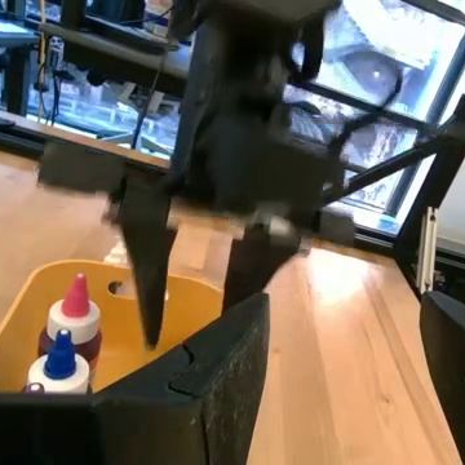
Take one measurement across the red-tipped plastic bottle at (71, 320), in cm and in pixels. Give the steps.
Real size ~ 3.0 cm
Endpoints: (50, 313), (100, 332)
Size in the image = sqrt((100 - 50)**2 + (332 - 313)**2) = 53 px
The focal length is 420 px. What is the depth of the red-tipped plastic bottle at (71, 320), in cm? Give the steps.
Depth = focal length * real size / size in the image = 420 * 3.0 / 53 = 23.8 cm
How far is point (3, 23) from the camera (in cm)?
172.9
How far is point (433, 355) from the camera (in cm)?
9.6
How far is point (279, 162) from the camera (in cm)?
18.6
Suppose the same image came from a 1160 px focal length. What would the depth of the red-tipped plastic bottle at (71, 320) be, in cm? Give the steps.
Depth = focal length * real size / size in the image = 1160 * 3.0 / 53 = 65.7 cm
